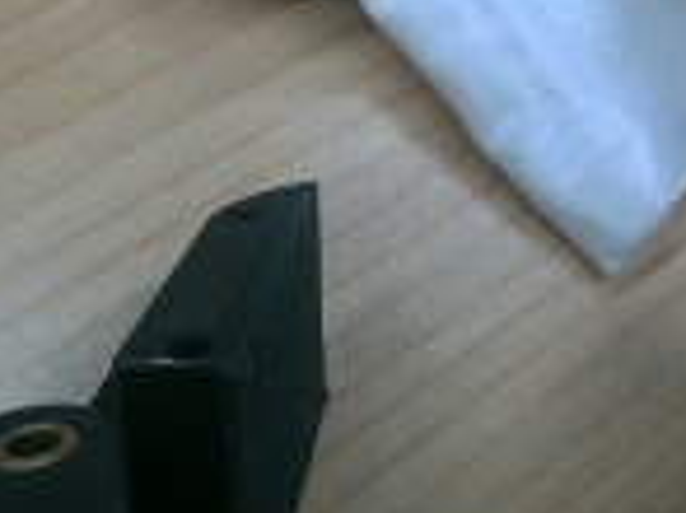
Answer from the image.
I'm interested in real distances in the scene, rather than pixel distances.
Euclidean distance the spot at (268,282) to the spot at (161,244) = 1.6 inches
the spot at (156,328) distance from viewpoint = 2.9 inches
the spot at (268,282) depth estimate = 3.2 inches
the spot at (445,188) distance from viewpoint = 4.8 inches
lens-to-spot at (175,310) distance = 3.0 inches
the spot at (161,244) distance from viewpoint = 4.6 inches
the spot at (189,300) range from camera = 3.1 inches
